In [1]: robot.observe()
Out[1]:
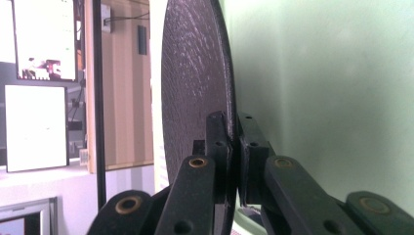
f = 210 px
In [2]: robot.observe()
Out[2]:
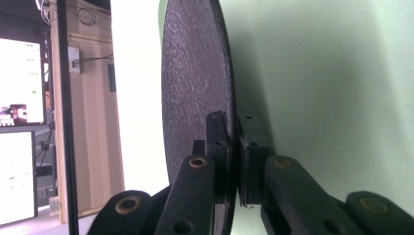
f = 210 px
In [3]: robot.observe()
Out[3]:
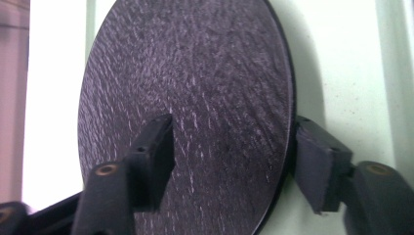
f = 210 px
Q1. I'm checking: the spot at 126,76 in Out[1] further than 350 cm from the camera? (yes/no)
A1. no

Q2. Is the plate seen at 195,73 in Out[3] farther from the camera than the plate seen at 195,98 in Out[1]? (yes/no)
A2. no

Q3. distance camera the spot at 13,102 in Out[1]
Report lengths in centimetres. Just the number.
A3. 146

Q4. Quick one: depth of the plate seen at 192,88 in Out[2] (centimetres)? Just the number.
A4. 18

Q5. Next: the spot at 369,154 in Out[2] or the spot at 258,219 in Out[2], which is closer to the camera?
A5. spot at 369,154 in Out[2]

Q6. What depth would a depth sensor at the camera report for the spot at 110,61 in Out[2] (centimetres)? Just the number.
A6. 162

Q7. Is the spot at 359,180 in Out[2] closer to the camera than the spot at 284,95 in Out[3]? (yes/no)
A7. no

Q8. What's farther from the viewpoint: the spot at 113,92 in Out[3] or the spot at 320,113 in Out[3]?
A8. spot at 113,92 in Out[3]

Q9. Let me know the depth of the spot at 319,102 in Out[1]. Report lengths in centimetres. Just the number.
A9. 17

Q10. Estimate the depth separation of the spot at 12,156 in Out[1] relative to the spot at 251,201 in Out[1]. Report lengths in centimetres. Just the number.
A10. 137

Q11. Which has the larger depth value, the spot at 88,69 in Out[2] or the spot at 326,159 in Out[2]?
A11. spot at 88,69 in Out[2]

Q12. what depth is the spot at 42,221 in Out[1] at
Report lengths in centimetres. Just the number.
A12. 116

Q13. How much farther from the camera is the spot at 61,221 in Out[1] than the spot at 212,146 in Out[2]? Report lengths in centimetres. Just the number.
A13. 113

